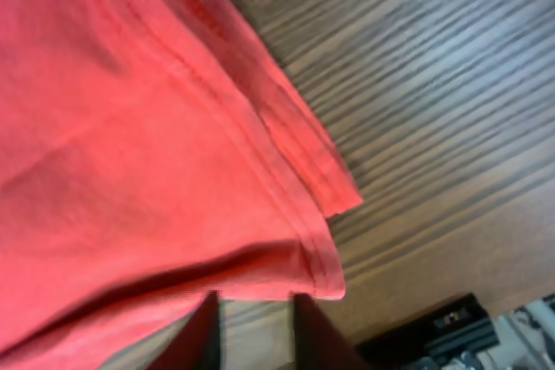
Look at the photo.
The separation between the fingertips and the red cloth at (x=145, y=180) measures 0.078 m.
